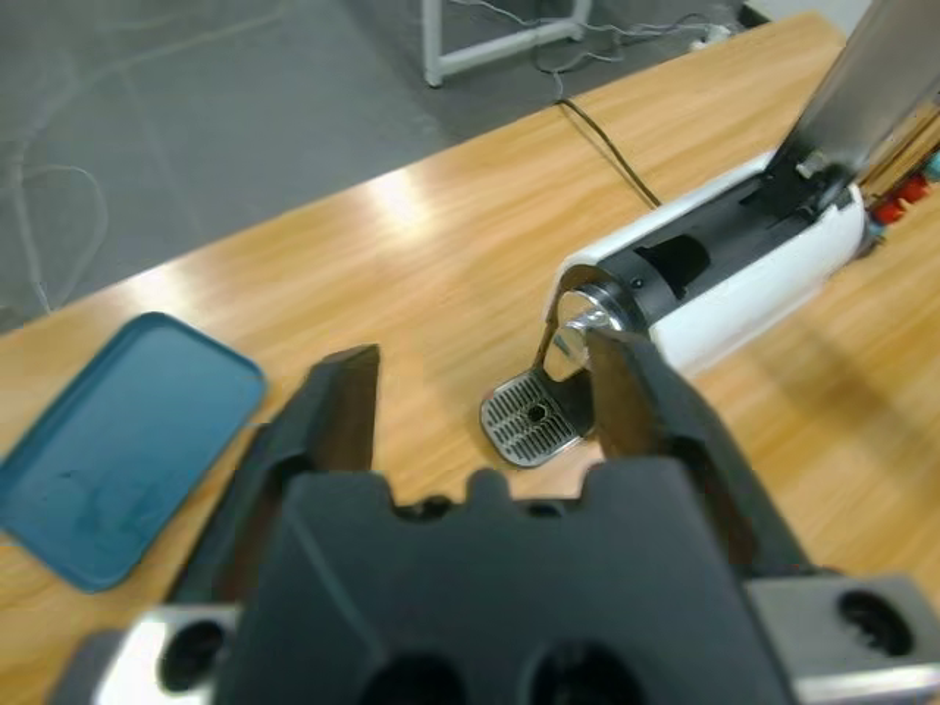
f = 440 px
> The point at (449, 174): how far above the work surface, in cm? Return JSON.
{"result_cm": 0.0}
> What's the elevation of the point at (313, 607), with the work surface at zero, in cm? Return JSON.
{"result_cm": 36.4}
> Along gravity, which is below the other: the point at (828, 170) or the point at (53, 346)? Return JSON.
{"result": "point at (53, 346)"}
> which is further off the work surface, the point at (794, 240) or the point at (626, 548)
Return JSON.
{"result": "point at (626, 548)"}
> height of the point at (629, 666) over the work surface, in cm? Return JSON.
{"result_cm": 36.9}
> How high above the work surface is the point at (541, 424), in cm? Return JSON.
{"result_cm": 2.2}
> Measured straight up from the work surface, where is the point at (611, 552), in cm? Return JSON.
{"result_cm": 36.3}
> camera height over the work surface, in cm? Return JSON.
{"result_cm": 41.6}
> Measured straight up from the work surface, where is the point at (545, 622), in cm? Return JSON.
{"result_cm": 36.7}
